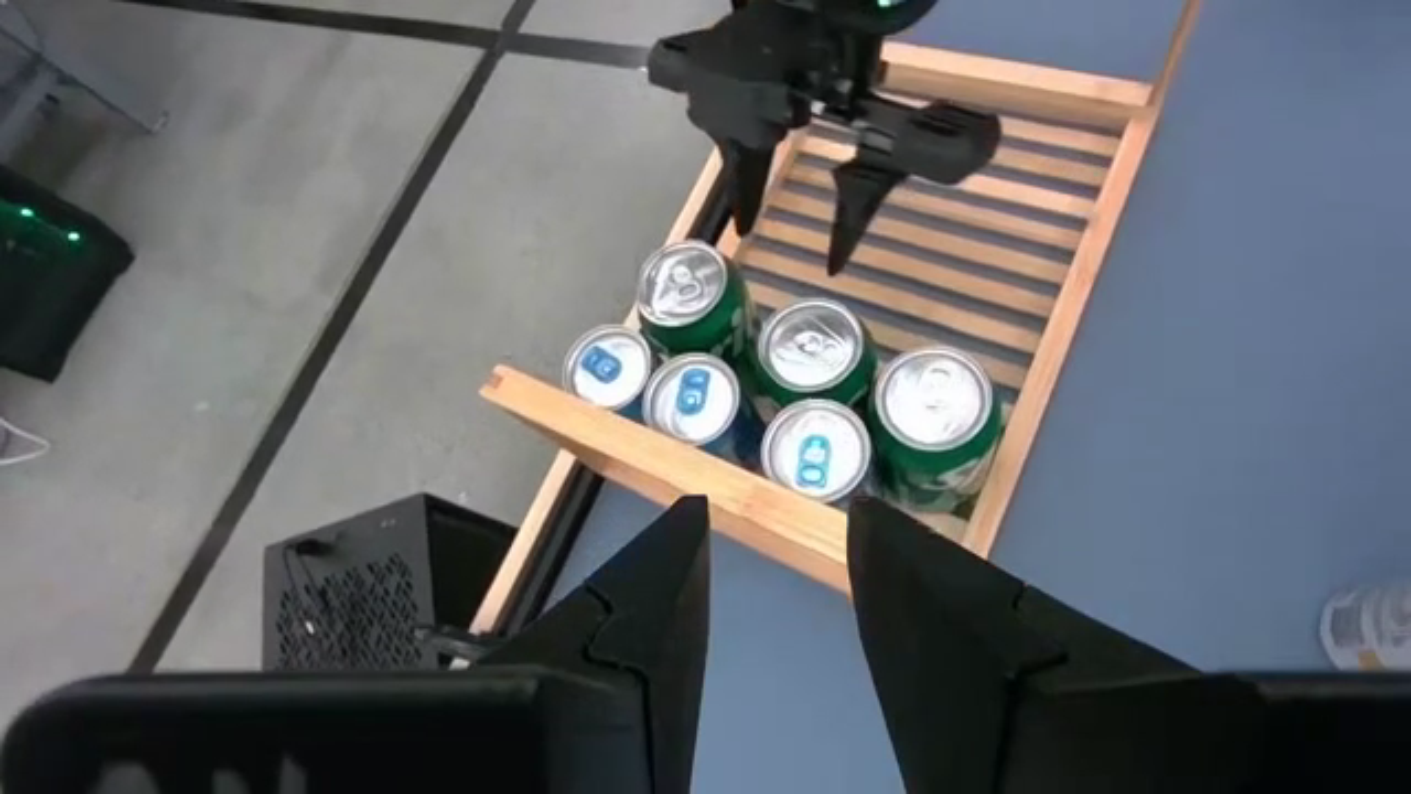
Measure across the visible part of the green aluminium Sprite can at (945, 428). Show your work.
Actual span ≈ 6.1 cm
Edge pixels: (871, 428), (999, 428)
Span in the image = 999 - 871 = 128 px
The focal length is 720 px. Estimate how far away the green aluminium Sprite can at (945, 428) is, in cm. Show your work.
Distance = focal length · actual span / span in the image = 720 · 6.1 / 128 = 34.3 cm
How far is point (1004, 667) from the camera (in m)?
0.060
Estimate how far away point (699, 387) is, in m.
0.365
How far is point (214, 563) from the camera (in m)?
1.605
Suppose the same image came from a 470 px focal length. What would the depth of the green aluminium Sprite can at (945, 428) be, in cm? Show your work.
Distance = focal length · actual span / span in the image = 470 · 6.1 / 128 = 22.4 cm
